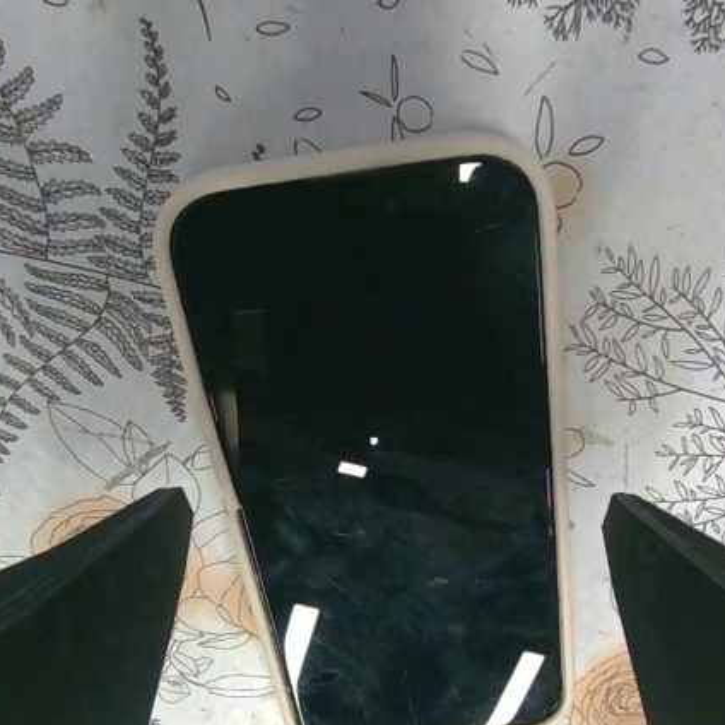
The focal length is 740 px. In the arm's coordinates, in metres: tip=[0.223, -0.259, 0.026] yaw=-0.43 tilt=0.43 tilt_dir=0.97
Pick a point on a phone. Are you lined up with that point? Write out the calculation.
Phone: at (359, 272)
Where the gripper would land: (396, 480)
Offset right in the image ≈ -0.007 m
Offset up in the image ≈ 0.045 m
Image right, in the arm's axes = (cos(yaw), sin(yaw)) = (cos(-0.43), sin(-0.43)) = (0.909, -0.417)
Image up, in the arm's axes = (-sin(yaw), cos(yaw)) = (0.417, 0.909)
Move = offset right * image right + offset up * image up = -0.007 * (0.909, -0.417) + 0.045 * (0.417, 0.909) = (0.012, 0.044) m
New position = tip + move = (0.223, -0.259) + (0.012, 0.044) = (0.235, -0.215) m
Distance to move = sqrt(0.012^2 + 0.044^2) = 0.046 m
Lined up (within 0.02 m)? 0.046 >= 0.02, so no
